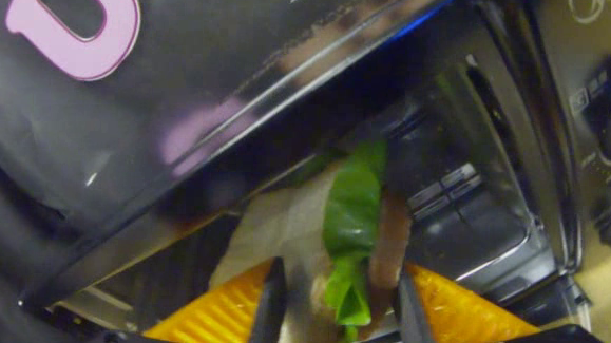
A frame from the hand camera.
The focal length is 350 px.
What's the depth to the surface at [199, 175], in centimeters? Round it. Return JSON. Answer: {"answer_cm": 8}
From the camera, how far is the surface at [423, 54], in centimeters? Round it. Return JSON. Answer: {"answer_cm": 6}
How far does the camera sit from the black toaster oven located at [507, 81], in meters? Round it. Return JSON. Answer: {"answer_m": 0.06}
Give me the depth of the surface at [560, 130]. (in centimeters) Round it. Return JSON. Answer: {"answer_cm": 7}
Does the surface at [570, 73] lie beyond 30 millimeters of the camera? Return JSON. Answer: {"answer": true}
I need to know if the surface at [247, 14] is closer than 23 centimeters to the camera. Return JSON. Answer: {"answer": false}
